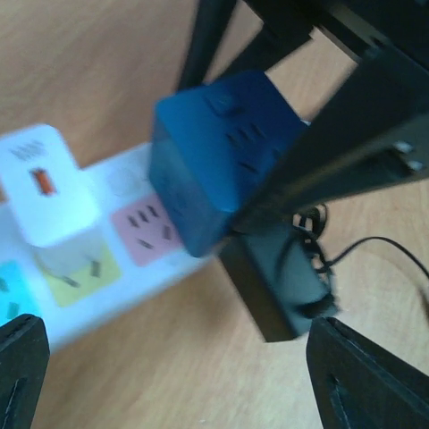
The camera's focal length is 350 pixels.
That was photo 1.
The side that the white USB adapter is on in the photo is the left.
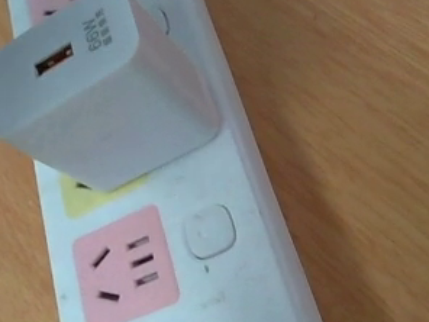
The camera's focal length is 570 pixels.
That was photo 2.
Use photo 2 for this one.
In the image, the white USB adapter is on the left.
